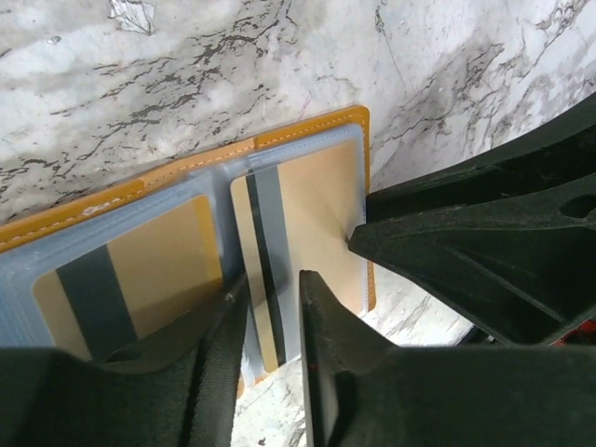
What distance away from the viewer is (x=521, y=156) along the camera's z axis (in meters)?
0.145

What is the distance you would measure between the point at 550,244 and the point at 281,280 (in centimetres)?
9.5

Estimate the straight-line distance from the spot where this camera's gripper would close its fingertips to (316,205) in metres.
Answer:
0.034

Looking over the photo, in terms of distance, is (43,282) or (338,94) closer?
(43,282)

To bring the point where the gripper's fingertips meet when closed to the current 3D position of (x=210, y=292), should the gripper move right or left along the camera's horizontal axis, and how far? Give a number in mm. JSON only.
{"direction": "left", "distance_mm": 20}

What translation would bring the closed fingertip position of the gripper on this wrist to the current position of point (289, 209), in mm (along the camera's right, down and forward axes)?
(6, -25, 2)

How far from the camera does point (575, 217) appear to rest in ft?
0.381

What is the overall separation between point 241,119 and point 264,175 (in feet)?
0.066

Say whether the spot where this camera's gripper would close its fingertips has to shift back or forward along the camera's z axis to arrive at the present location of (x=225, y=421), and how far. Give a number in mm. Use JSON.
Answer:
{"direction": "back", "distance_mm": 37}

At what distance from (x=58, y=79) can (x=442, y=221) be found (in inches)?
4.89

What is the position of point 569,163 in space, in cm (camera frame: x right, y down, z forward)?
(9.5, -2.1, 14.1)

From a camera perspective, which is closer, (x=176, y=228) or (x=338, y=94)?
(x=176, y=228)

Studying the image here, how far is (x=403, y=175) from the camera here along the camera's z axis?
204 mm

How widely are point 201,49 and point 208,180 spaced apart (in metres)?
0.039

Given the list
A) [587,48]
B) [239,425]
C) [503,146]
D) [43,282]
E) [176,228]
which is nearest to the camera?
[43,282]

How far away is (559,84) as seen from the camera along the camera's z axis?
0.980 feet

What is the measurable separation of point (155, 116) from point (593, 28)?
1.148 ft

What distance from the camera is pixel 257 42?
131 mm

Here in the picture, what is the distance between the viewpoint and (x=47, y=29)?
9.4 centimetres

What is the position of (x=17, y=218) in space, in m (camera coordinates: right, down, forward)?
(-0.072, -0.001, 0.101)

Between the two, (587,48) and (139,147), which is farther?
(587,48)

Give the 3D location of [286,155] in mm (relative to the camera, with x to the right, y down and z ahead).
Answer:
(-4, -24, 145)

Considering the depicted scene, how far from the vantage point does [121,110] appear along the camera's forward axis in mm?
110

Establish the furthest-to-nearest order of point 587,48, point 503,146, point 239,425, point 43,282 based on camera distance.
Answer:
point 587,48 > point 239,425 > point 503,146 > point 43,282

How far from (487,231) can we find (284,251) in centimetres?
7.3

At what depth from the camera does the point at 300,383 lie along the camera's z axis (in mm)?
199

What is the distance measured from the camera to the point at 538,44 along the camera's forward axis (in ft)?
0.851
